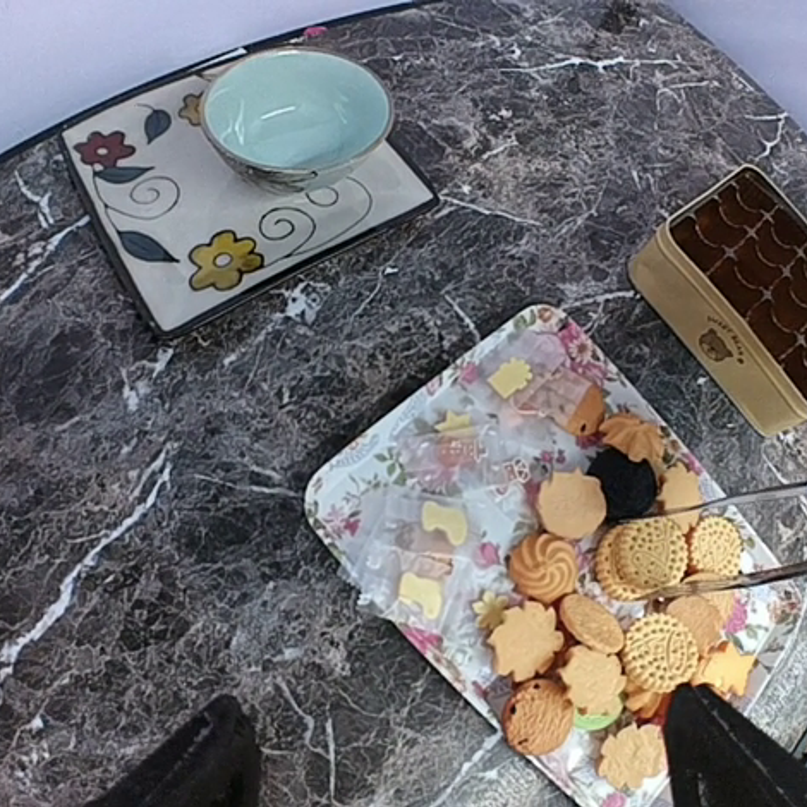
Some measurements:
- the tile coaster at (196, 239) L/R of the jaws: left
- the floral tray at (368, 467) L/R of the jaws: left
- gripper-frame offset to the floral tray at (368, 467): 4.9 centimeters left / 7.1 centimeters down / 22.1 centimeters forward
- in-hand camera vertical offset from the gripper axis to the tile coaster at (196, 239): 5.1 centimeters up
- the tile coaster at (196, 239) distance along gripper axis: 29.0 centimeters
